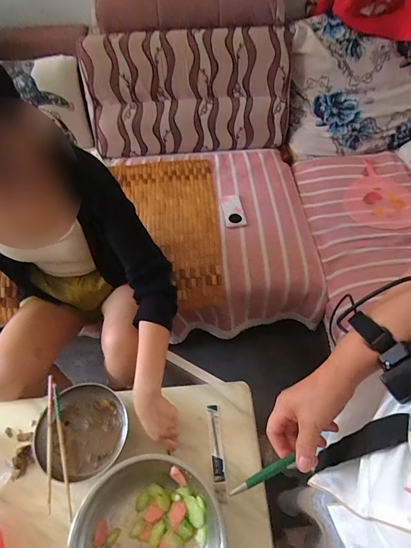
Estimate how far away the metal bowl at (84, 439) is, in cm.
65.7
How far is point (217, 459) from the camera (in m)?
0.67
